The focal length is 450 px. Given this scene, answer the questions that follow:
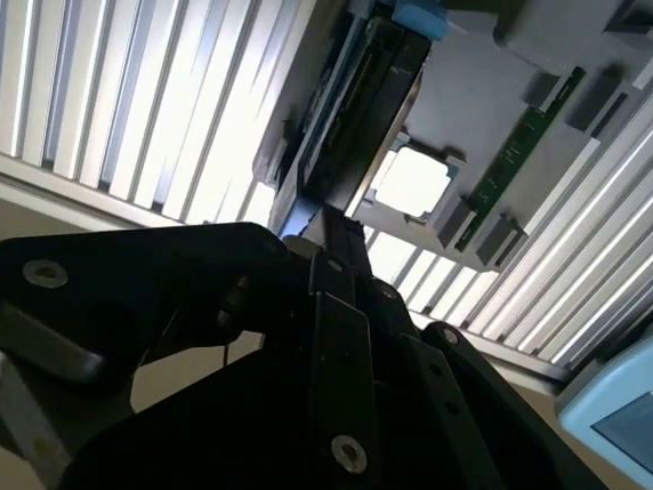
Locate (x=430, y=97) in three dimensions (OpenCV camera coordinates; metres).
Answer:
(0.068, -0.096, 0.297)

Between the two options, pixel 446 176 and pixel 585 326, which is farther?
pixel 585 326

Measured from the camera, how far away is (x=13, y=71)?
0.289 m

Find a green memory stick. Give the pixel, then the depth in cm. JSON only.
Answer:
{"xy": [517, 153], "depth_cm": 29.9}

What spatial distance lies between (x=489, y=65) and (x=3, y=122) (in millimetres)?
325

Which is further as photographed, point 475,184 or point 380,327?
point 475,184

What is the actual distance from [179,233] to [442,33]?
9.9 centimetres

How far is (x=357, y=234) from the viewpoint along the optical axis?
152 millimetres

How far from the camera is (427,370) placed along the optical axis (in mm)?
89

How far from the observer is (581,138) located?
0.316 m

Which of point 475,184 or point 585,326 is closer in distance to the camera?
point 475,184

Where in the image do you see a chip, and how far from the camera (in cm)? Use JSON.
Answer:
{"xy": [414, 182], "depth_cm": 31.1}

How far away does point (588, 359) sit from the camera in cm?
42.3

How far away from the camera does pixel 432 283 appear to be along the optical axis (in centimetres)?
37.9

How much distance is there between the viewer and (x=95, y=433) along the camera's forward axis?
0.201 feet

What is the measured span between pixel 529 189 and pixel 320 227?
0.779 feet

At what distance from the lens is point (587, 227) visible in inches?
14.03

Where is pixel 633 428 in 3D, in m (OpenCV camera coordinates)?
(0.286, 0.172, 0.417)

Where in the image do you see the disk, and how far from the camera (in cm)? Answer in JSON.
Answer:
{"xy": [352, 109], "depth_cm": 15.7}

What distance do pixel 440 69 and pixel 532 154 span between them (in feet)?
0.263
